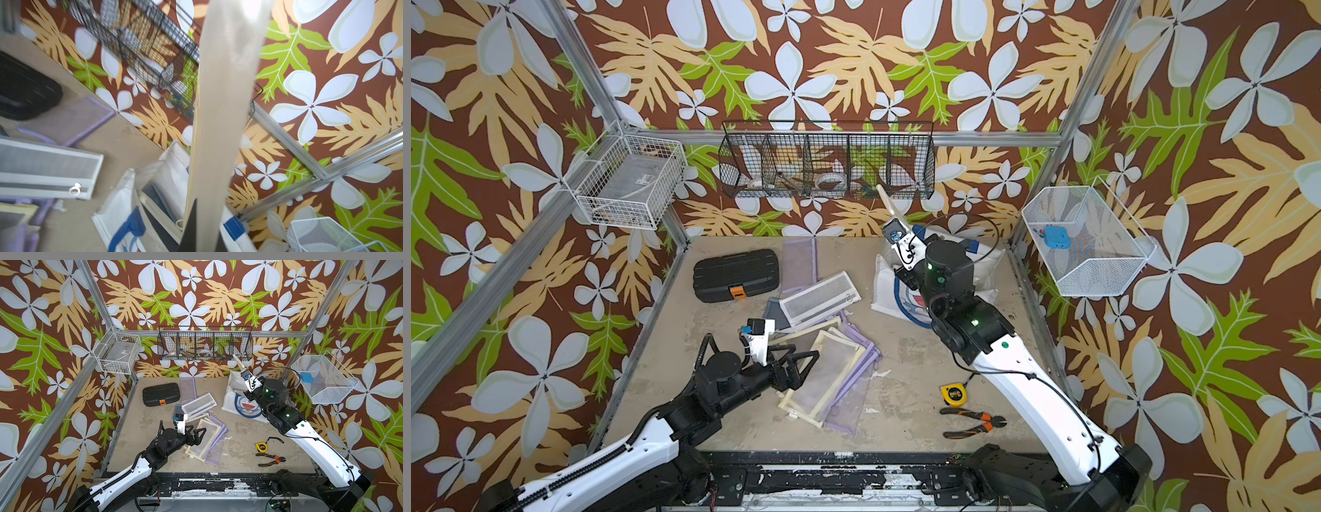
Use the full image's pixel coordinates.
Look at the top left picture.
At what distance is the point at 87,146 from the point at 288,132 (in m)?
0.65

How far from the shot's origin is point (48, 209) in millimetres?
302

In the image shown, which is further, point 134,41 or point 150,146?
point 150,146

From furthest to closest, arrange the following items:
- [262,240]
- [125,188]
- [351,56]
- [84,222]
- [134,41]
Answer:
[262,240] > [134,41] > [351,56] > [84,222] > [125,188]

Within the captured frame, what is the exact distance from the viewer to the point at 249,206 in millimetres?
671

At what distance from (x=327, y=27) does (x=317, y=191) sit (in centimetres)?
47.8

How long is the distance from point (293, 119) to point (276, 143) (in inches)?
3.87

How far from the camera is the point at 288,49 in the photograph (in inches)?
14.83

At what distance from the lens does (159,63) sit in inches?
18.67

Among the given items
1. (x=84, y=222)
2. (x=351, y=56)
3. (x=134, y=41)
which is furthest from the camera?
(x=134, y=41)

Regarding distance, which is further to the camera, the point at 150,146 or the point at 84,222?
the point at 150,146

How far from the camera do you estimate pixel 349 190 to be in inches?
17.01

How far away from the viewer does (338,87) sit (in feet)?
1.28

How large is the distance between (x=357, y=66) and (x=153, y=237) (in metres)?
0.58

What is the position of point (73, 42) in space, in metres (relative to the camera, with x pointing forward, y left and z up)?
(0.518, 0.472, 0.285)

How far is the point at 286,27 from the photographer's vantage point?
1.173 feet

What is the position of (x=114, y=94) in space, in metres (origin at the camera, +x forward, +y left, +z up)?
(0.575, 0.352, 0.120)

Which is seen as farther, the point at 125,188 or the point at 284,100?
the point at 284,100

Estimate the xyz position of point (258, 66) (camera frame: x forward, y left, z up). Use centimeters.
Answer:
(41.2, -16.6, 16.0)

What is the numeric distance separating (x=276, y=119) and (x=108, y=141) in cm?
57.0

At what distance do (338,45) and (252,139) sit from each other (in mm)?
324

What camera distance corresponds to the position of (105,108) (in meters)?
0.56

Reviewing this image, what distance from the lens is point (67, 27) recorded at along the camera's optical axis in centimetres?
49.8
